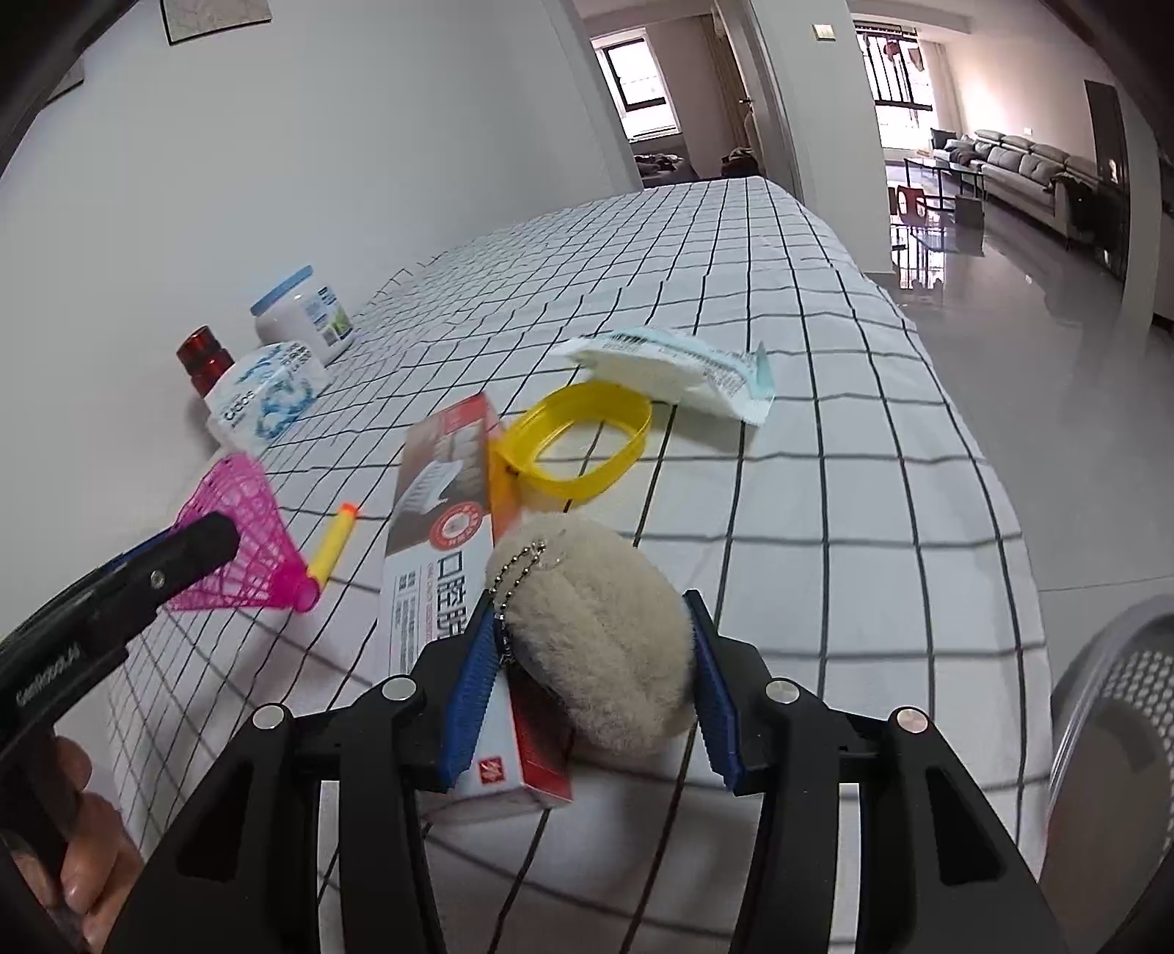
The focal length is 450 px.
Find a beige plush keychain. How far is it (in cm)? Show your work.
Location: (596, 624)
Opposite edges: (539, 682), (661, 574)
Span in pixels = √((661 - 539)² + (682 - 574)²) = 163 px
Real span ≈ 3.6 cm
Depth = focal length × real span / span in pixels = 450 × 3.6 / 163 = 9.9 cm
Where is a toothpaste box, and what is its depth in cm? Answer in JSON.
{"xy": [458, 501], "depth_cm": 18.2}
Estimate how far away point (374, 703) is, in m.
0.07
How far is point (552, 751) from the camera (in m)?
0.12
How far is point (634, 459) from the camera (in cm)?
21.6
